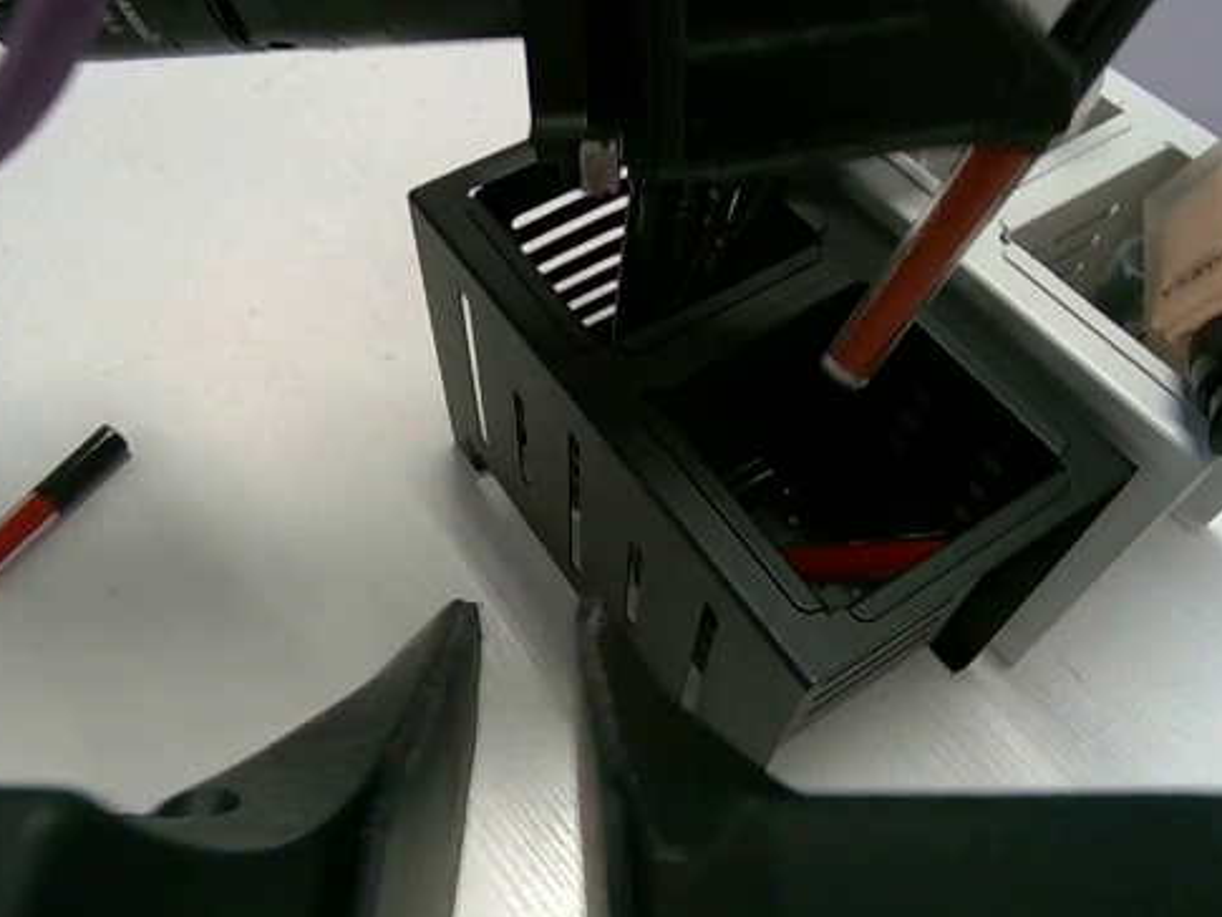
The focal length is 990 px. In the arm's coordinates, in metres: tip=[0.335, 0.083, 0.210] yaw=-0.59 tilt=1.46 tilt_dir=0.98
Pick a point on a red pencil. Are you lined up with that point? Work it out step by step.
Red pencil: pixel (941, 245)
Spot straight below the gripper: (548, 901)
Offset right in the image ≈ 0.081 m
Offset up in the image ≈ 0.087 m
Image right, in the arm's axes = (cos(yaw), sin(yaw)) = (cos(-0.59), sin(-0.59)) = (0.831, -0.556)
Image up, in the arm's axes = (-sin(yaw), cos(yaw)) = (0.556, 0.831)
Move = offset right · image right + offset up · image up = 0.081 · (0.831, -0.556) + 0.087 · (0.556, 0.831) = (0.116, 0.027) m
Target = tip + move = (0.335, 0.083) + (0.116, 0.027) = (0.451, 0.110) m
Distance to move = √(0.116² + 0.027²) = 0.119 m
Lined up (within 0.02 m)? 0.119 ≥ 0.02, so no
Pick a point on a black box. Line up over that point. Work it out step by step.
Black box: pixel (593, 489)
Spot straight below the gripper: (548, 901)
Offset right in the image ≈ 0.013 m
Offset up in the image ≈ 0.090 m
Image right, in the arm's axes = (cos(yaw), sin(yaw)) = (cos(-0.59), sin(-0.59)) = (0.831, -0.556)
Image up, in the arm's axes = (-sin(yaw), cos(yaw)) = (0.556, 0.831)
Move = offset right · image right + offset up · image up = 0.013 · (0.831, -0.556) + 0.090 · (0.556, 0.831) = (0.061, 0.068) m
Target = tip + move = (0.335, 0.083) + (0.061, 0.068) = (0.396, 0.151) m
Distance to move = √(0.061² + 0.068²) = 0.091 m
Lined up before moving (within 0.02 m)? 0.091 ≥ 0.02, so no
